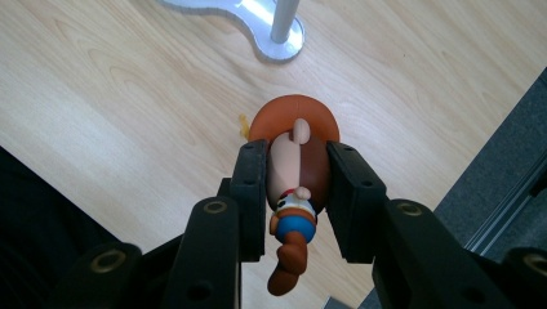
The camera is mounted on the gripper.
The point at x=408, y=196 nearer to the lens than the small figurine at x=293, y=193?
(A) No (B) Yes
(A) No
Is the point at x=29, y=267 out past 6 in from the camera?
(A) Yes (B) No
(A) Yes
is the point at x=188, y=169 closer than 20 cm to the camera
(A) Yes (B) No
(B) No
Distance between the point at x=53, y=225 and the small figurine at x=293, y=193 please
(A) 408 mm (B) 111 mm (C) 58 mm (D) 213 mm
(A) 408 mm
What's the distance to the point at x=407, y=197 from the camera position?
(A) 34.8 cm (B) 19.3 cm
(A) 34.8 cm
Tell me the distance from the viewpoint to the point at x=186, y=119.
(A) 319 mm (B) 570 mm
(A) 319 mm
